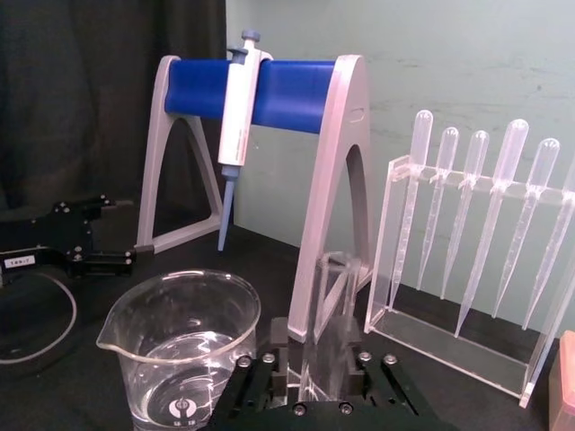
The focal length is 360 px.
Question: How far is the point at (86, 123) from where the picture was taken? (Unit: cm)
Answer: 72.4 centimetres

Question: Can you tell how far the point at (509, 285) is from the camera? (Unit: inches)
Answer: 26.9 inches

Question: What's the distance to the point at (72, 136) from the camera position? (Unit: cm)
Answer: 71.3 centimetres

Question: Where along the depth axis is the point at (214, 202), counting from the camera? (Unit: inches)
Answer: 23.8 inches

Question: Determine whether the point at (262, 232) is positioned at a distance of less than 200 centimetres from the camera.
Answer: yes

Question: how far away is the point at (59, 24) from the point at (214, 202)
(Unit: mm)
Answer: 437 millimetres

